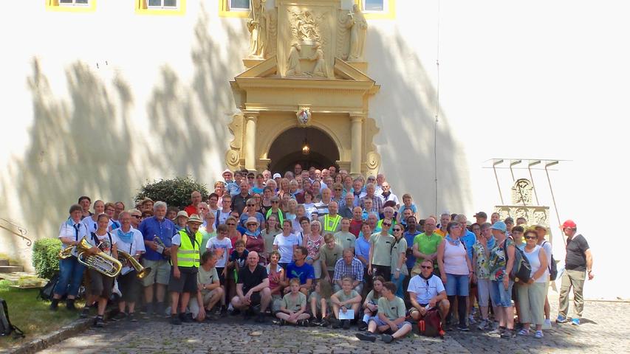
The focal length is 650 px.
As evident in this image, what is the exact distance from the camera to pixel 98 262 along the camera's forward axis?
8414 mm

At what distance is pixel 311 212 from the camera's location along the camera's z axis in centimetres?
1068

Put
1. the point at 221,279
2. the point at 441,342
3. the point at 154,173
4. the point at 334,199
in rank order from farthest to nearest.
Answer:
1. the point at 154,173
2. the point at 334,199
3. the point at 221,279
4. the point at 441,342

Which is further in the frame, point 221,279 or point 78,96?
point 78,96

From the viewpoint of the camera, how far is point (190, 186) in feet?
43.0

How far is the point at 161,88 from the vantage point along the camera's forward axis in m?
14.4

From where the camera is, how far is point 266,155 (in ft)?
47.3

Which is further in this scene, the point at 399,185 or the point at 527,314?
the point at 399,185

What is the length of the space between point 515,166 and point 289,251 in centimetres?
686

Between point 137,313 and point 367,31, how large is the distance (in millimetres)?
8257

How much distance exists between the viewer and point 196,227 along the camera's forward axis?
9.02 meters

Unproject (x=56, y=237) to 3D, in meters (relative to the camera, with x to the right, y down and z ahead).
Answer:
(-5.42, 1.28, 13.64)

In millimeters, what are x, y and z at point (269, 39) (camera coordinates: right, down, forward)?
(-1012, -3043, 14375)

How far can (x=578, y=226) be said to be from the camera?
1438 centimetres

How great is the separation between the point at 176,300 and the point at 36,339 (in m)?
2.14

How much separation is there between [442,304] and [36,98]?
33.4ft

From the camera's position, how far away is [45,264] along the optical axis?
11.3 metres

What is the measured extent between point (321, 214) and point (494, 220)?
3109mm

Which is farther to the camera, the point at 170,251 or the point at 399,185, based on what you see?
the point at 399,185

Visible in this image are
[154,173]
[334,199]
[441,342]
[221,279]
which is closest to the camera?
[441,342]

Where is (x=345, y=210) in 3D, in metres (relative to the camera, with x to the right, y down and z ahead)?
(0.50, 0.56, 10.76)

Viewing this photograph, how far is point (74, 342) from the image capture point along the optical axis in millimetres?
7453

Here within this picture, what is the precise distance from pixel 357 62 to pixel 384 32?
3.28ft
